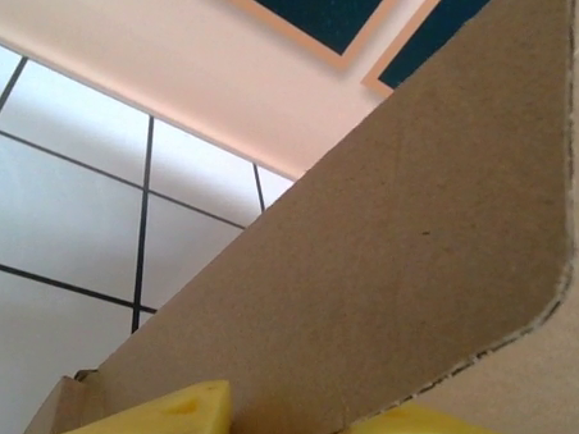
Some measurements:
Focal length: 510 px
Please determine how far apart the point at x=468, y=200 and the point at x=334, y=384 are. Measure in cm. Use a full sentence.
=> From the point at x=468, y=200 to the point at x=334, y=384 it is 3 cm.
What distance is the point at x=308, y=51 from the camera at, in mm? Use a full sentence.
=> The point at x=308, y=51 is at a depth of 441 mm.
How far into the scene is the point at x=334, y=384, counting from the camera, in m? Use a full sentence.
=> In camera coordinates, the point at x=334, y=384 has a depth of 0.08 m.
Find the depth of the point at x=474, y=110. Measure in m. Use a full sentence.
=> The estimated depth of the point at x=474, y=110 from the camera is 0.07 m.
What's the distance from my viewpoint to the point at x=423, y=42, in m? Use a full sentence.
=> Looking through the camera, the point at x=423, y=42 is about 0.46 m away.
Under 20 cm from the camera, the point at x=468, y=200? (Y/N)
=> Y
